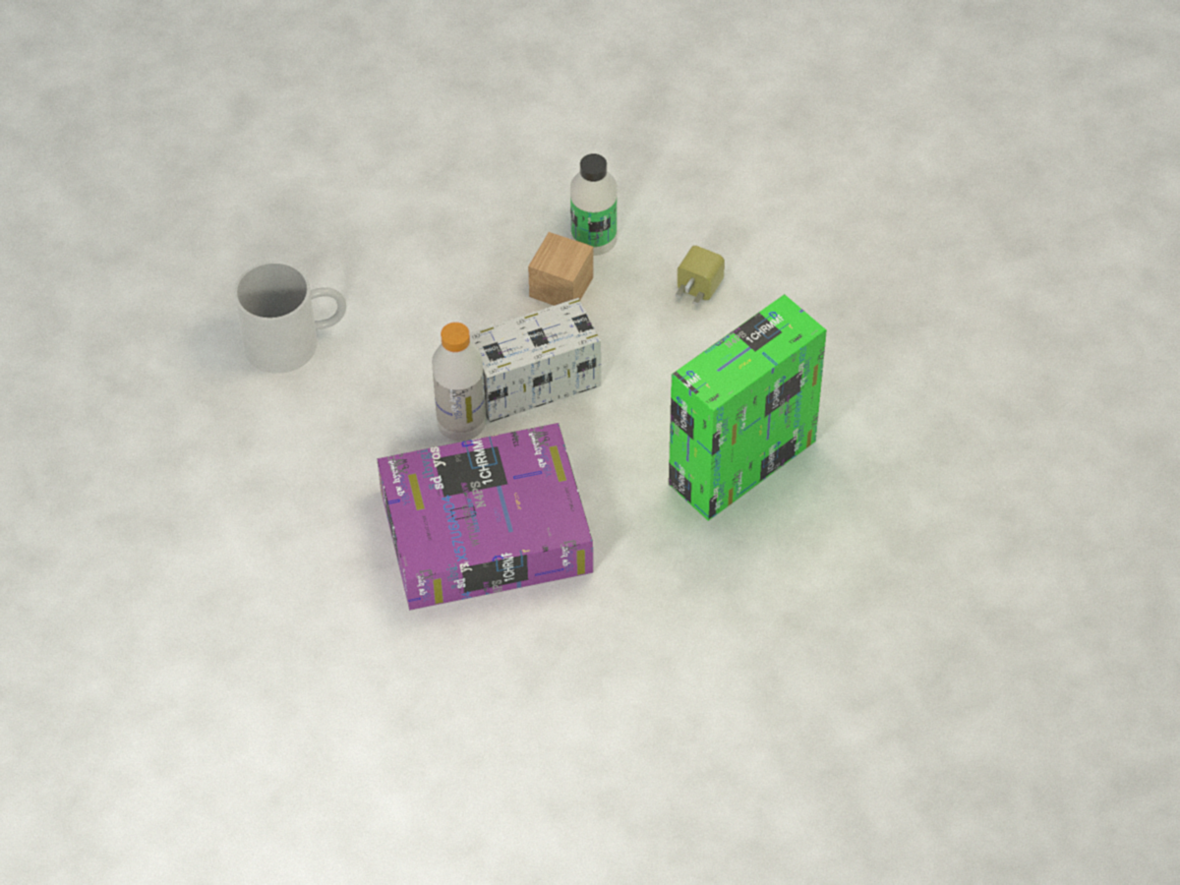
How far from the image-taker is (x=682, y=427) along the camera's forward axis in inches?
115.00

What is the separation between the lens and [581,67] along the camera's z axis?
3383 mm

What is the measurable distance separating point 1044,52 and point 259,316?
0.988 metres

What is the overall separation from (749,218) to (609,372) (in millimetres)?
270

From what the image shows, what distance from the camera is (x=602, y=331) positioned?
3151 millimetres

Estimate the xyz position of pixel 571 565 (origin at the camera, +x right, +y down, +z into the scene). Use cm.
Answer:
(-1.9, 12.7, 294.4)

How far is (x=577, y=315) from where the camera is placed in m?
3.061

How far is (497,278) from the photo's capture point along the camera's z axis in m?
3.196

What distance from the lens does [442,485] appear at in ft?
9.709

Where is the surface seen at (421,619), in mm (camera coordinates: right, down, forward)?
(-173, 182, 2934)

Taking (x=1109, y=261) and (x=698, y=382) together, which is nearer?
(x=698, y=382)

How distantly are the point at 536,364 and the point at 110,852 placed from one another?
2.224ft

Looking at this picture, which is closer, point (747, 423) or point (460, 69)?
point (747, 423)

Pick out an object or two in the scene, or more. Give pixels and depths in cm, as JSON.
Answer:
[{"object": "plug", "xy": [700, 273], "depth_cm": 314.2}]

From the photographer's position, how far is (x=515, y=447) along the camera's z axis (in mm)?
2987

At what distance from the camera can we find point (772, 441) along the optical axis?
2.984 m

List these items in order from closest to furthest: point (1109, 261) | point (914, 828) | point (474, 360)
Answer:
point (914, 828) < point (474, 360) < point (1109, 261)

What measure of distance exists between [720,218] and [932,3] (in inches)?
16.83
